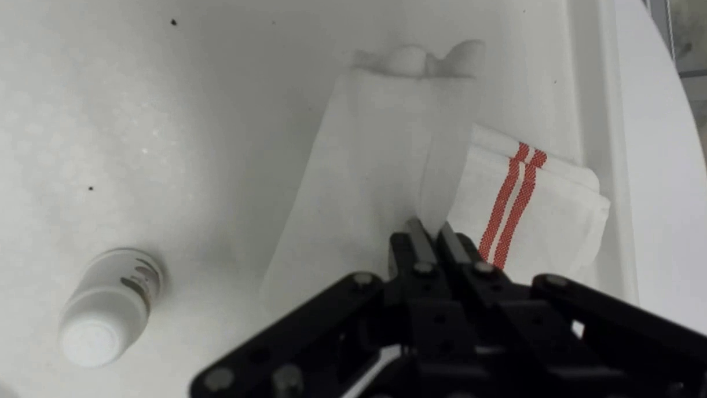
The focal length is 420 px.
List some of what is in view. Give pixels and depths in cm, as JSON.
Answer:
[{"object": "lifted cloth", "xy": [376, 154], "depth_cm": 18.5}]

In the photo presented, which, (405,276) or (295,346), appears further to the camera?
(405,276)

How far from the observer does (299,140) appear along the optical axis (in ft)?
0.882

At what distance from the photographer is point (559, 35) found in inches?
12.03

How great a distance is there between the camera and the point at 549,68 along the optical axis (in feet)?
1.006

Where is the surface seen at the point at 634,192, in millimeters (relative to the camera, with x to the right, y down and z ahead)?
(216, -5, 330)

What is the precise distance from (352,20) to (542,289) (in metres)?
0.205

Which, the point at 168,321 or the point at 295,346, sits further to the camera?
the point at 168,321

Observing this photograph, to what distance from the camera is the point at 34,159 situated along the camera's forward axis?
9.32 inches

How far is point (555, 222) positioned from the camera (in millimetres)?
314

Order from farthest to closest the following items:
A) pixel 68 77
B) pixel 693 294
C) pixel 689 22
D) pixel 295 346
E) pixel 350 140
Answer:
pixel 689 22 > pixel 693 294 > pixel 68 77 > pixel 350 140 > pixel 295 346

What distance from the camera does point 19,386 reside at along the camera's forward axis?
257 mm

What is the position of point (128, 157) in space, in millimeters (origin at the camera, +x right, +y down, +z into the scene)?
(-132, -24, 248)

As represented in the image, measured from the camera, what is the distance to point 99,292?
20.2cm

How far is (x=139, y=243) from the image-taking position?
258 mm

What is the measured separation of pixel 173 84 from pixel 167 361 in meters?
0.176

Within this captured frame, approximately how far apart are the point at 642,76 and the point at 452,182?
0.742 ft

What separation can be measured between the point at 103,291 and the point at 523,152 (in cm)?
27.3
